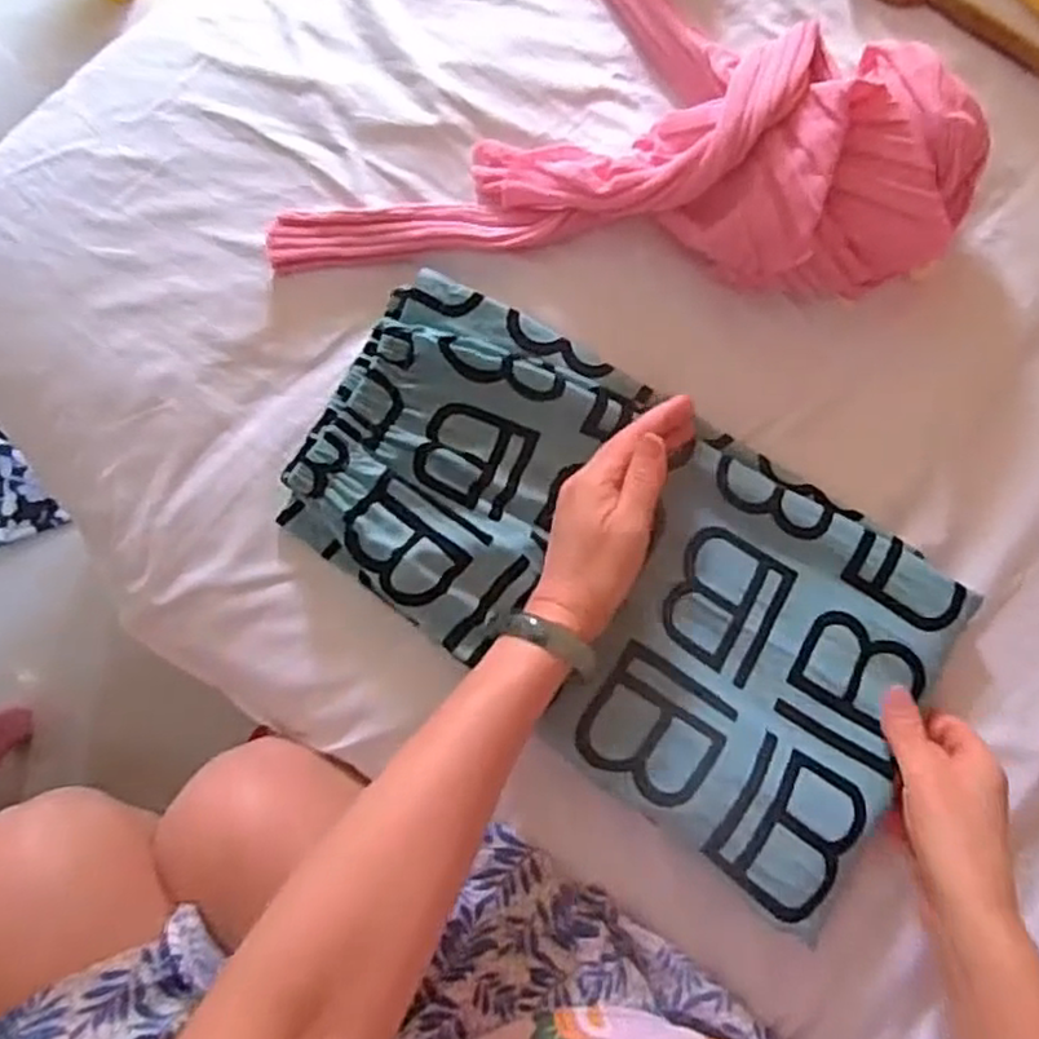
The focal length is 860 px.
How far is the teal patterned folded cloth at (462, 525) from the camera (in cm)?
51.9
